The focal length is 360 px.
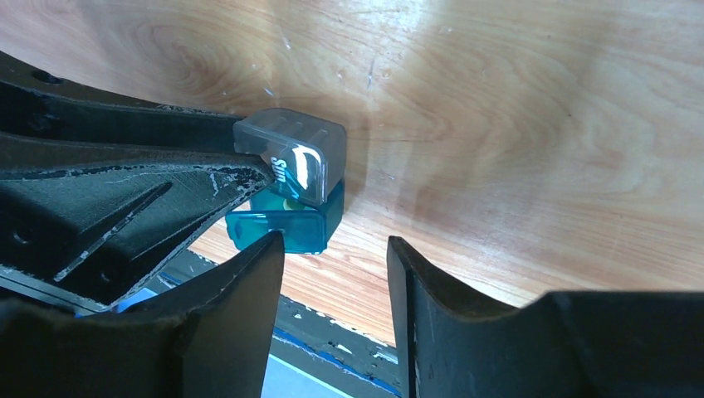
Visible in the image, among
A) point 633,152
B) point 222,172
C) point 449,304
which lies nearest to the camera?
point 449,304

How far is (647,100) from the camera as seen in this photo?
9.1 cm

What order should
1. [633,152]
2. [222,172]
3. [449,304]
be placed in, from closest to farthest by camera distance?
[449,304], [633,152], [222,172]

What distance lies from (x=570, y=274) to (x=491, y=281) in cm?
3.2

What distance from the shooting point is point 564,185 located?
0.376 ft

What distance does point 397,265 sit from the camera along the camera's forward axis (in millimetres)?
109

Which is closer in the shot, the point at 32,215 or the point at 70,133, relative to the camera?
the point at 32,215

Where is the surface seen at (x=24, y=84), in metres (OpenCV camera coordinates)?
(-0.112, -0.039, 0.122)

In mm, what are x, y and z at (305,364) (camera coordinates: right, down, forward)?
(-39, 150, 319)

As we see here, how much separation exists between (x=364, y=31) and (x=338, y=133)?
38mm

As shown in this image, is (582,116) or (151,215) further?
(151,215)

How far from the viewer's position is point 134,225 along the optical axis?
5.02 inches

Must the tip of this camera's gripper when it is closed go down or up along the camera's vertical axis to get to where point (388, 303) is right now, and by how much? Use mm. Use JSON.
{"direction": "down", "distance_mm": 43}

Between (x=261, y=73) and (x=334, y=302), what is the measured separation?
150 millimetres

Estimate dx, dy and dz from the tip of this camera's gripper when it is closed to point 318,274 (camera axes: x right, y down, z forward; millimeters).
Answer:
(-12, 29, 68)

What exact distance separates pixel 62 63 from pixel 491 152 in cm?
22.8

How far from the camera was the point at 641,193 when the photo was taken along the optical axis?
0.11m

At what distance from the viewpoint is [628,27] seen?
3.30 inches

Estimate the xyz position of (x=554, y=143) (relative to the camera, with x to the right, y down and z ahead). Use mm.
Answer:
(63, -16, 108)

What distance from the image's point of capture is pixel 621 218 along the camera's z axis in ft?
0.37

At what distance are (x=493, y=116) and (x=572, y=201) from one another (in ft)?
0.13

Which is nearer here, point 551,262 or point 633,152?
point 633,152

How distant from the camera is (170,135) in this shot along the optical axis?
143 millimetres

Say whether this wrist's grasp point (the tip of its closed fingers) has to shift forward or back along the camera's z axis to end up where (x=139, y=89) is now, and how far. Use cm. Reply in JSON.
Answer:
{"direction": "forward", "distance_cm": 3.1}

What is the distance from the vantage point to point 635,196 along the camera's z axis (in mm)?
107

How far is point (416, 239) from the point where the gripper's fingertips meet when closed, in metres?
0.04

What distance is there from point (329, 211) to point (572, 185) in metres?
0.09
